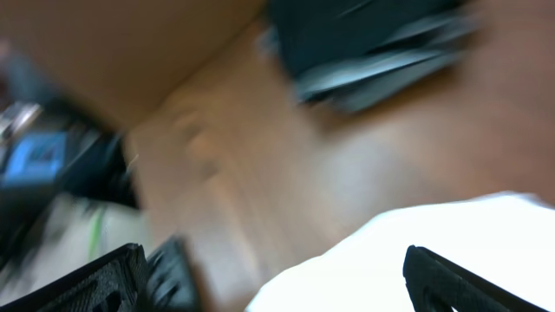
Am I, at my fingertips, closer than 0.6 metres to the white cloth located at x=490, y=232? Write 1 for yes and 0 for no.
1
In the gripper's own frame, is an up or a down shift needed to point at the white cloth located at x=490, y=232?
down
